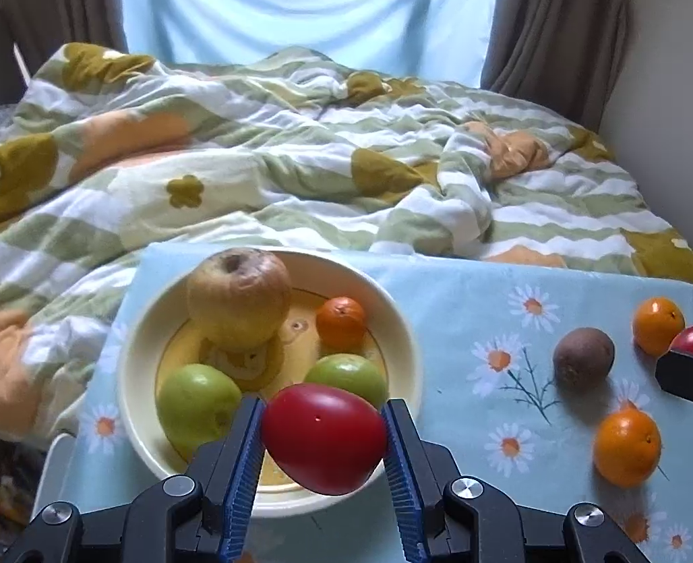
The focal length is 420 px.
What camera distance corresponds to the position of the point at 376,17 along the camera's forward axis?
1251mm

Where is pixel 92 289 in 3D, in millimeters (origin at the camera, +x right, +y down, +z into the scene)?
(-383, 8, 545)

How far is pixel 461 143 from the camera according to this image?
2.653 ft

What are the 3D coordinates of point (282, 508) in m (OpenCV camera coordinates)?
(-0.032, 0.118, 0.193)

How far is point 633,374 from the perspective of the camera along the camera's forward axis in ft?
1.02

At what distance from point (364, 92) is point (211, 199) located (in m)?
0.59

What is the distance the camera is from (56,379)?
44.9cm

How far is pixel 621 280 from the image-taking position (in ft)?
1.30

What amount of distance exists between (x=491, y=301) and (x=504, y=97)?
1.09 m

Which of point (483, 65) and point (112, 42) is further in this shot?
point (483, 65)

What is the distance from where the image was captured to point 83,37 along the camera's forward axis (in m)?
1.02

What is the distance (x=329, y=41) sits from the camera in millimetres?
1307

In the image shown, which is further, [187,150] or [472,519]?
[187,150]

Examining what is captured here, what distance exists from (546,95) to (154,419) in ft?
5.08

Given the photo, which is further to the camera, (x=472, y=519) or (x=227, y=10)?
(x=227, y=10)

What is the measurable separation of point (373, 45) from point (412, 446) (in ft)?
5.00

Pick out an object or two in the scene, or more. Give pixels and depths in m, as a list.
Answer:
- small tangerine (340, 321): 0.282 m
- yellow apple (238, 299): 0.248 m
- cream bowl (404, 336): 0.281 m
- red tomato (323, 445): 0.097 m
- light blue daisy cloth (462, 309): 0.346 m

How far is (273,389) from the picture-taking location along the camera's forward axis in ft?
0.90
